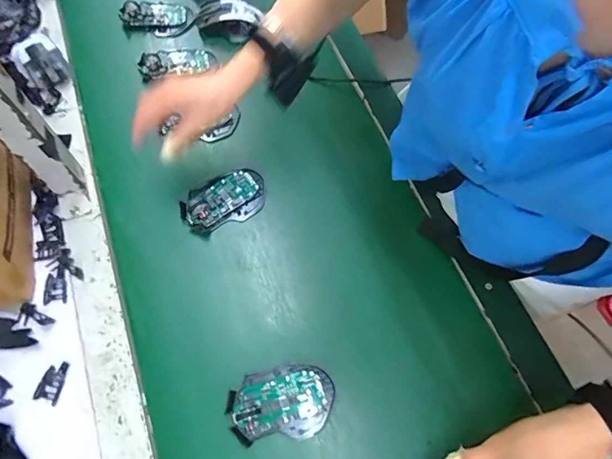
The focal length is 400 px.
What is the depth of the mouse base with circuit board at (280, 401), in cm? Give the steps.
Edges: (225, 406), (332, 406)
Real size ~ 11.7 cm
Apparent size = 332 - 225 = 107 px
Distance from the camera = focal length * real size / apparent size = 400 * 11.7 / 107 = 43.7 cm
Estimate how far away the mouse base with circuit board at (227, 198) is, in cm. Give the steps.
Edges: (181, 218), (264, 184)
Real size ~ 11.8 cm
Apparent size = sqrt((264 - 181)**2 + (218 - 184)**2) = 90 px
Distance from the camera = focal length * real size / apparent size = 400 * 11.8 / 90 = 52.4 cm
